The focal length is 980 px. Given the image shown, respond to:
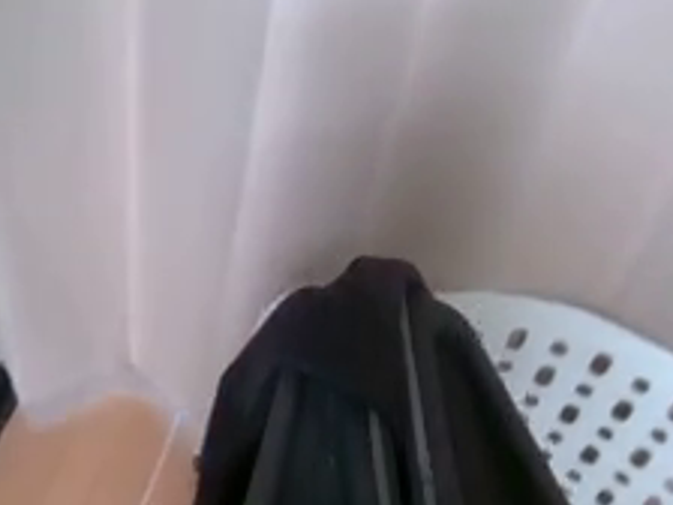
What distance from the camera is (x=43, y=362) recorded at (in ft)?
3.064

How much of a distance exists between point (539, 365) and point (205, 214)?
29.4 centimetres

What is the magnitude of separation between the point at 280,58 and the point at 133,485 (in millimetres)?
526

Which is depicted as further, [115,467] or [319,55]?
[115,467]

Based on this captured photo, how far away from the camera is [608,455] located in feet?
2.713

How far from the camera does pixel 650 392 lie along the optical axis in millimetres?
769

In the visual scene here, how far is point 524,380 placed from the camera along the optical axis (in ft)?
2.671

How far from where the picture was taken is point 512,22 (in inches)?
22.89

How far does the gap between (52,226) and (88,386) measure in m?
0.246

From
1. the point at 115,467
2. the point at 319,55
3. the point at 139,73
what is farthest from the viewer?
the point at 115,467

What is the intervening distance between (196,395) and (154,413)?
10.4cm

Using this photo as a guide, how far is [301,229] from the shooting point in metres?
0.739

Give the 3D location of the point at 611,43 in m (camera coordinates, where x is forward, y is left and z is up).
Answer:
(0.565, -0.152, 0.115)

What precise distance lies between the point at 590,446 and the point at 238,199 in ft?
1.231

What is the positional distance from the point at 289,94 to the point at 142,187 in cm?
23.5

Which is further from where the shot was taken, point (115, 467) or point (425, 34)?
point (115, 467)

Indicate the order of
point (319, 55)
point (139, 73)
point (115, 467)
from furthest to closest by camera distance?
point (115, 467) → point (139, 73) → point (319, 55)

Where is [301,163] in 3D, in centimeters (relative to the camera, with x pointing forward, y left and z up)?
(68.0, 2.4, 5.9)

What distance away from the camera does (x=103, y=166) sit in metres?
0.790

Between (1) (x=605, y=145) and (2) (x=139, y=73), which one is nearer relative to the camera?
(1) (x=605, y=145)

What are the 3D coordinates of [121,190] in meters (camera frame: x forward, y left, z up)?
(0.820, 0.179, 0.050)

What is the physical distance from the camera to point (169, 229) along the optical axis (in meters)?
0.809

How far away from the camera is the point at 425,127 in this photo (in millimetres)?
673
